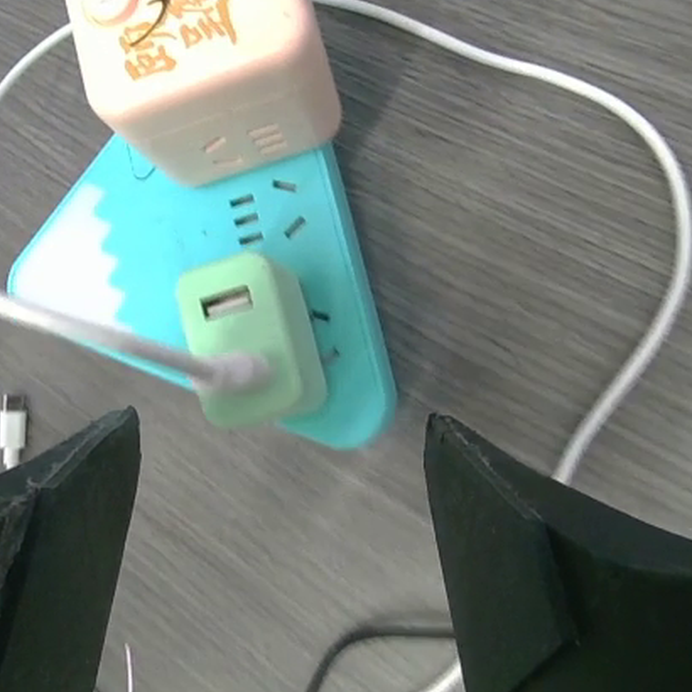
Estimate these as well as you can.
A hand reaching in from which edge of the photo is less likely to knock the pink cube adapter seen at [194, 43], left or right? right
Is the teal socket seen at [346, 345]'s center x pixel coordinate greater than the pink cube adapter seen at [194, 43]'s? yes
